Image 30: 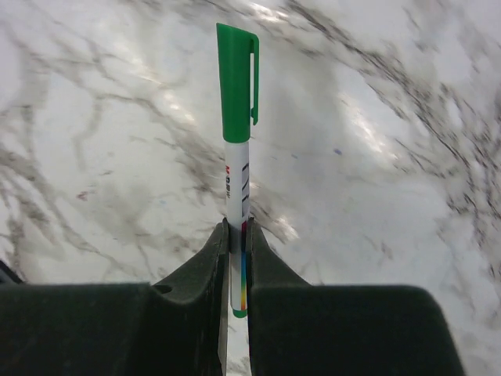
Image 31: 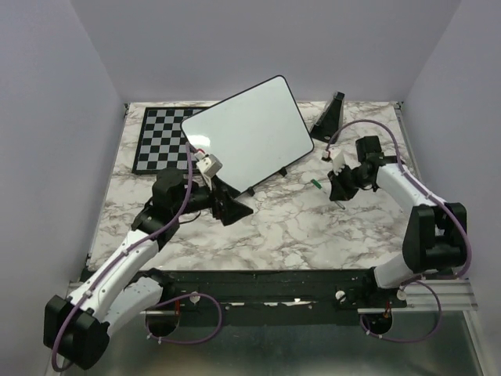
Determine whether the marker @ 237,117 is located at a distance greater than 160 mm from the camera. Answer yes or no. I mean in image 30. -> No
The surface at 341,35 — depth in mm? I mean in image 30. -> Around 171 mm.
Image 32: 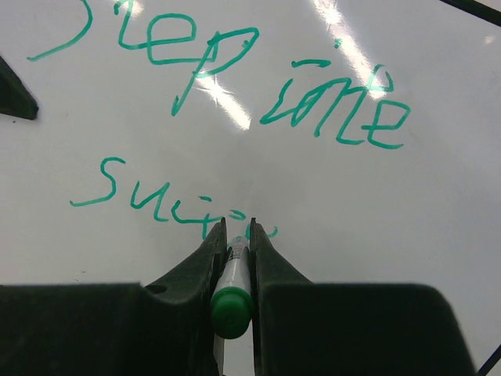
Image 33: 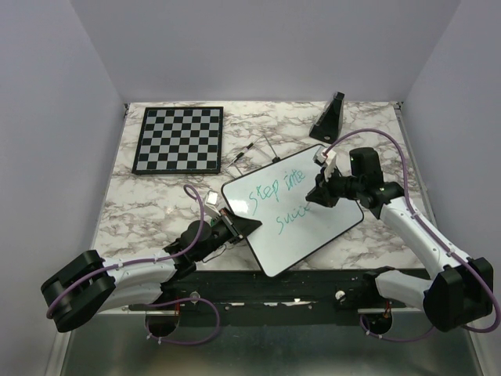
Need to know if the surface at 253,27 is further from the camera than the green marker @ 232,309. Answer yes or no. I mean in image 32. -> Yes
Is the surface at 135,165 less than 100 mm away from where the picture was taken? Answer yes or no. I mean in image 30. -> No
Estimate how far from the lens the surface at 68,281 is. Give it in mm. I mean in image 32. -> Roughly 220 mm from the viewpoint.
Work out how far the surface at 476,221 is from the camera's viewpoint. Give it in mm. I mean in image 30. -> The surface at 476,221 sits about 188 mm away.
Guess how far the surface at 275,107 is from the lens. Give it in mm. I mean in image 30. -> The camera is 188 mm from the surface at 275,107.
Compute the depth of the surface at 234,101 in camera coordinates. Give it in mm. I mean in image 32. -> That's 186 mm.
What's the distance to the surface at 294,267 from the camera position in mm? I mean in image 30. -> The depth is 217 mm.
